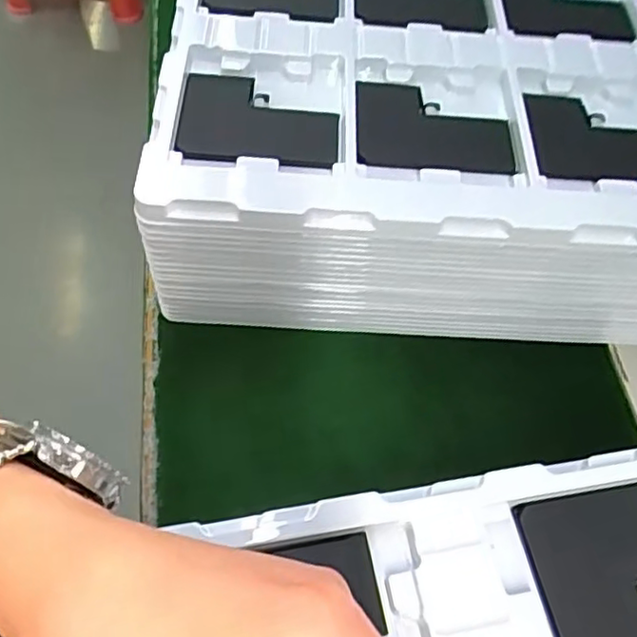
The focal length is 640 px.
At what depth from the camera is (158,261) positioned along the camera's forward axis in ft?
1.17

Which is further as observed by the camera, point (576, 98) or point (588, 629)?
point (576, 98)

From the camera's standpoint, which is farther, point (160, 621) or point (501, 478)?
point (501, 478)

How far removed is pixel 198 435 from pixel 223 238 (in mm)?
122

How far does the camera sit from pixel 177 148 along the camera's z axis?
1.127ft

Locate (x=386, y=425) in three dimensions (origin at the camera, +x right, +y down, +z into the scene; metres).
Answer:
(0.042, 0.066, 0.392)

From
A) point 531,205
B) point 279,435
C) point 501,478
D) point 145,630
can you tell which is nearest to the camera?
point 145,630

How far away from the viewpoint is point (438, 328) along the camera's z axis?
0.41 m

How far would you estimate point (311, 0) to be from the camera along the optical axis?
434mm

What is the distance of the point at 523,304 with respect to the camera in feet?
1.27

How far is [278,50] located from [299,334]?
0.17 meters

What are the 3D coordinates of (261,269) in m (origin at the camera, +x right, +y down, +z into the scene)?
(-0.032, -0.028, 0.361)

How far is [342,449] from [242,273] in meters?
0.12

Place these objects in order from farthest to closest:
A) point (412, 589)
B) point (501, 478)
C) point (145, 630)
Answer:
point (501, 478), point (412, 589), point (145, 630)

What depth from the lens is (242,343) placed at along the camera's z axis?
409 millimetres

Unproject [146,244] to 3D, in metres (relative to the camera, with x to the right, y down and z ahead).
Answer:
(-0.093, -0.040, 0.345)

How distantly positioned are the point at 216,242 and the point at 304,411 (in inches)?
4.61

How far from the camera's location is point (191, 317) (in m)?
0.41

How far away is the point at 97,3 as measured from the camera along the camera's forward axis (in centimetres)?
171.8

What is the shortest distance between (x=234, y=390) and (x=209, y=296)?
0.06m

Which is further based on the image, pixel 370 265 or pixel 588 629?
pixel 370 265

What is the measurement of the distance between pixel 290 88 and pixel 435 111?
9.0 centimetres

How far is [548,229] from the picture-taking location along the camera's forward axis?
0.33 metres
